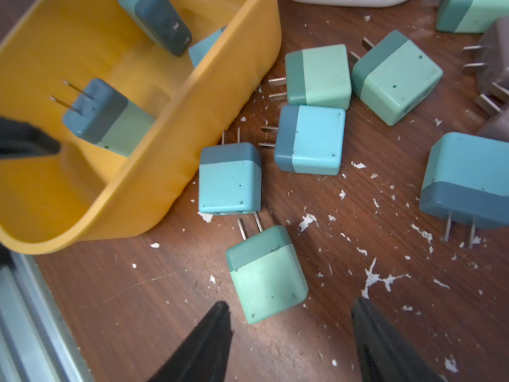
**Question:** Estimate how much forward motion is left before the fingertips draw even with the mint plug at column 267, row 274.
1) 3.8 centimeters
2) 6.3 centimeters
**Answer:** 1) 3.8 centimeters

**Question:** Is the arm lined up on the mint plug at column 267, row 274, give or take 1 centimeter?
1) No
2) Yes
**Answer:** 1) No

